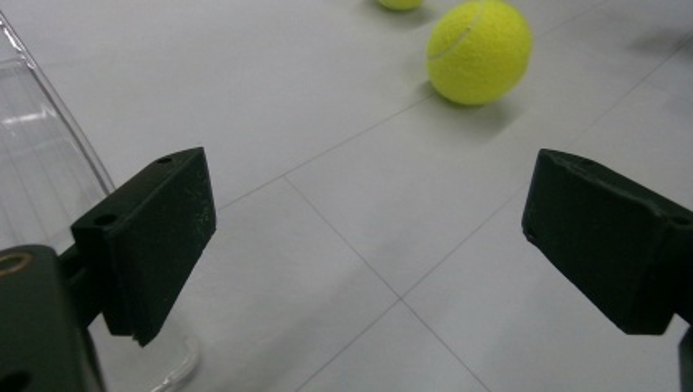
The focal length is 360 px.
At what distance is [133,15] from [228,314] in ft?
0.920

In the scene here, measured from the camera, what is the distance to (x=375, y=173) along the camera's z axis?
0.204 m

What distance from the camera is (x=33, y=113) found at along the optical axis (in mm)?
208

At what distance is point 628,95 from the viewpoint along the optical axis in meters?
0.285

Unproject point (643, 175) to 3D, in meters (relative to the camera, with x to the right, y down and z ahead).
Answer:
(0.192, -0.013, 0.227)

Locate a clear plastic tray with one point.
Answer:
(33, 154)

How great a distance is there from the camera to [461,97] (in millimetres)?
234

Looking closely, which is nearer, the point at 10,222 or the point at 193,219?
the point at 193,219

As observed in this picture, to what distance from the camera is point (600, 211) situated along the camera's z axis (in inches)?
2.82

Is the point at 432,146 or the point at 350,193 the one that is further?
the point at 432,146

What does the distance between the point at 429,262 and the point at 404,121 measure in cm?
10.4

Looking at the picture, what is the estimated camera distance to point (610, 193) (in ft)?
0.228

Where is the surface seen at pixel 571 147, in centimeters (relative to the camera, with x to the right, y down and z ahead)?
(15.2, -3.3, 23.8)

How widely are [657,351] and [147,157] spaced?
266 mm

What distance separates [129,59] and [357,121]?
17.0 centimetres

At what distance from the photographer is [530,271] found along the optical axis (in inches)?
6.85

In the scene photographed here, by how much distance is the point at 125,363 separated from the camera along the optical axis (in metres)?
0.129

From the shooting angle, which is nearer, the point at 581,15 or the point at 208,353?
the point at 208,353
